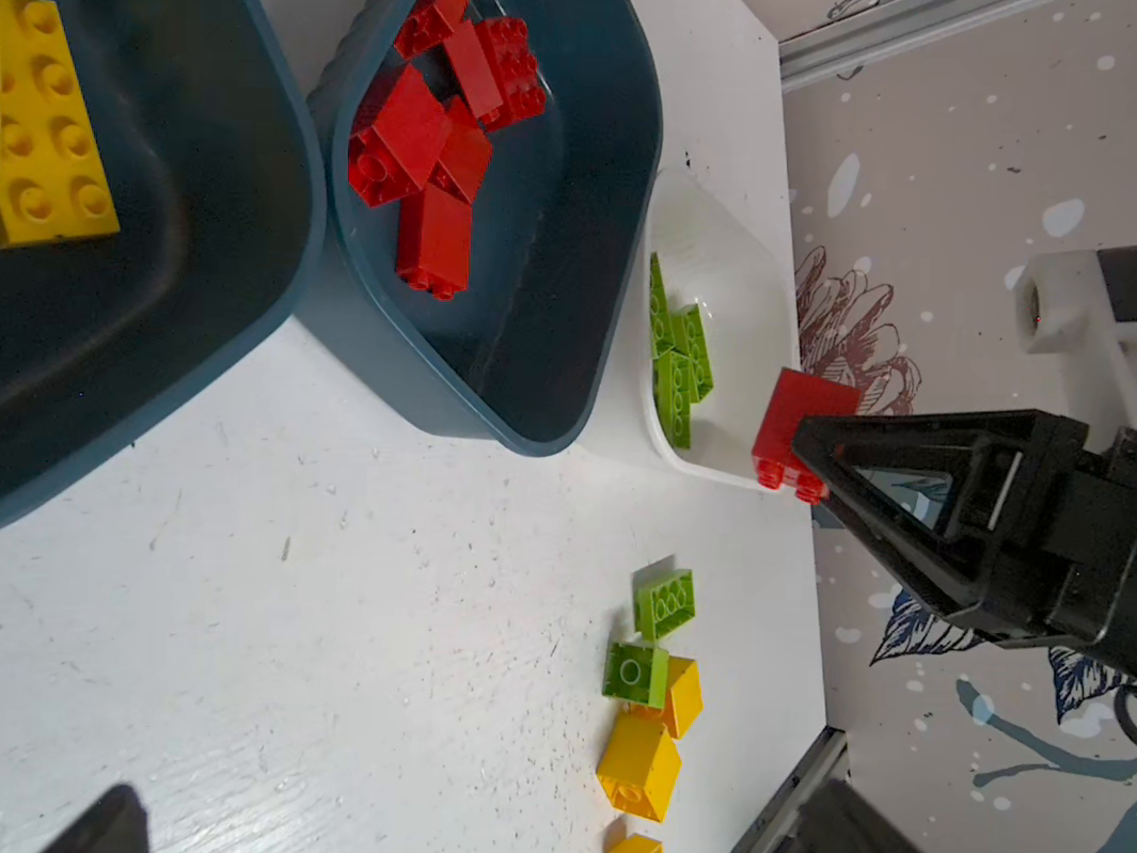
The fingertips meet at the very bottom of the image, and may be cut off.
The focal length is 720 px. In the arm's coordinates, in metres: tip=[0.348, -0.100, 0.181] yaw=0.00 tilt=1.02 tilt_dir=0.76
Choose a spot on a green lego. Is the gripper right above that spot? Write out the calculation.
Green lego: pixel (637, 666)
Spot straight below the gripper: (4, 671)
Error right in the image ≈ 0.332 m
Error up in the image ≈ -0.040 m
Image right, in the arm's axes = (cos(yaw), sin(yaw)) = (cos(0.00), sin(0.00)) = (1.000, 0.000)
Image up, in the arm's axes = (-sin(yaw), cos(yaw)) = (0.000, 1.000)
Move = error right × image right + error up × image up = 0.332 × (1.000, 0.000) + (-0.040) × (0.000, 1.000) = (0.332, -0.040) m
Target = tip + move = (0.348, -0.100) + (0.332, -0.040) = (0.680, -0.140) m
Distance to move = √(0.332² + (-0.040)²) = 0.334 m
Lined up (within 0.02 m)? 0.334 ≥ 0.02, so no
